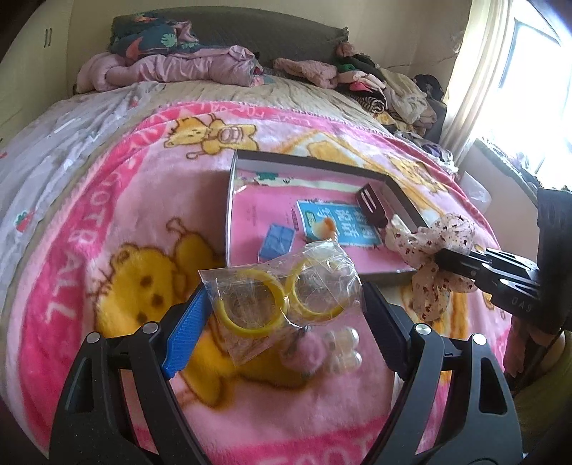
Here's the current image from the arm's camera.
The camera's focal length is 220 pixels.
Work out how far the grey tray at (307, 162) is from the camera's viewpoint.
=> Approximately 36.9 cm
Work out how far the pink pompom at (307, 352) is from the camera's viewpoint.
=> Approximately 15.1 cm
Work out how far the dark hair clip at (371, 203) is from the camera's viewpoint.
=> Approximately 33.7 cm
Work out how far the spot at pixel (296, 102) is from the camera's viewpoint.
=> Approximately 85.6 cm
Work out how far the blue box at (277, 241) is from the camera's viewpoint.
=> Approximately 23.1 cm
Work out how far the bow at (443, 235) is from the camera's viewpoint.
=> Approximately 15.7 cm
